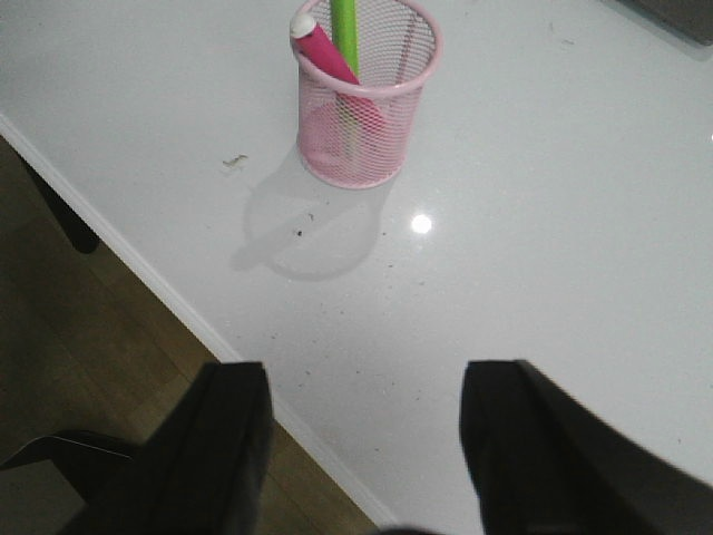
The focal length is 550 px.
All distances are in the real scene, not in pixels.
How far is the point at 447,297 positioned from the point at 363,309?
0.06 metres

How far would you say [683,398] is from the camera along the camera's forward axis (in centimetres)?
33.5

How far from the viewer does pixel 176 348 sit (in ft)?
3.52

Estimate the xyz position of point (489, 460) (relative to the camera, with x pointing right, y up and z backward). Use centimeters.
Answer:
(2.3, -3.5, -9.5)

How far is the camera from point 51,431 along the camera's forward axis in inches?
38.78

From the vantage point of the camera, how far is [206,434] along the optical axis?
0.294 feet

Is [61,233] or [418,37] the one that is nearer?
[418,37]

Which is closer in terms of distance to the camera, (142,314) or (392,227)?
(392,227)

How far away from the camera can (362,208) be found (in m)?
0.38

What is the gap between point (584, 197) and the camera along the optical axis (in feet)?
1.31

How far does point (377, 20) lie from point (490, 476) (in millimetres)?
318

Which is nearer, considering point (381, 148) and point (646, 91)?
point (381, 148)

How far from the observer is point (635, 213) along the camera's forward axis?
0.40m

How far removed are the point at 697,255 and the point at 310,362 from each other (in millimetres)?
279

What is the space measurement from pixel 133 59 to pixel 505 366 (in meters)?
0.41

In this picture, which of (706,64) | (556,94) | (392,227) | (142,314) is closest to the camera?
(392,227)

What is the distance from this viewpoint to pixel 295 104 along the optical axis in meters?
0.42

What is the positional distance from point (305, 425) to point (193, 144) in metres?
0.21

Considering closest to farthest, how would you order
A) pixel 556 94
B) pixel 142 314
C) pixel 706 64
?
pixel 556 94, pixel 706 64, pixel 142 314

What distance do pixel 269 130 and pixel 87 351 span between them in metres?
0.83

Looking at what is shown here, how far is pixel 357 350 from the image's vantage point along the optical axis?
1.092 ft

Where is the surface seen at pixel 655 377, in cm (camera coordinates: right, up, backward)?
(18.6, -7.5, -34.0)

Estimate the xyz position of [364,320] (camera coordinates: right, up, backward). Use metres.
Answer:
(0.007, -0.041, -0.342)
